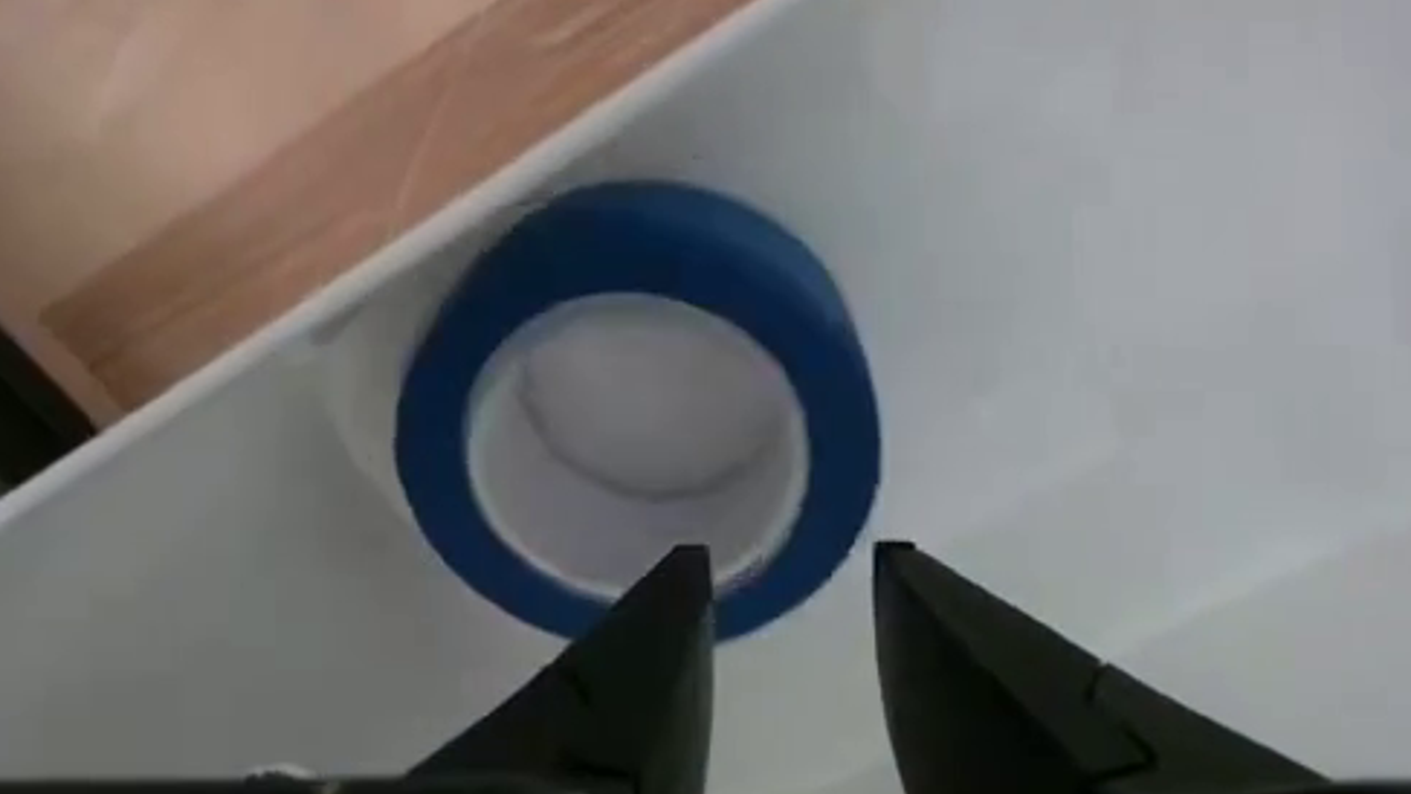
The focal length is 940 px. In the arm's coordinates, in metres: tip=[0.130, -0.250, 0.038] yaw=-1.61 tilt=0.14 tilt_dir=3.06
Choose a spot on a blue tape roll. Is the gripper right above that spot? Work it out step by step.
Blue tape roll: pixel (630, 239)
Going straight down, the gripper lands at: (765, 395)
Offset right in the picture ≈ -0.019 m
Offset up in the picture ≈ 0.030 m
Picture right, in the arm's axes = (cos(yaw), sin(yaw)) = (cos(-1.61), sin(-1.61)) = (-0.039, -0.999)
Picture up, in the arm's axes = (-sin(yaw), cos(yaw)) = (0.999, -0.039)
Move = offset right × picture right + offset up × picture up = -0.019 × (-0.039, -0.999) + 0.030 × (0.999, -0.039) = (0.031, 0.018) m
Goal = tip + move = (0.130, -0.250) + (0.031, 0.018) = (0.161, -0.232) m
Distance to move = √(0.031² + 0.018²) = 0.036 m
Lined up (within 0.02 m)? 0.036 ≥ 0.02, so no
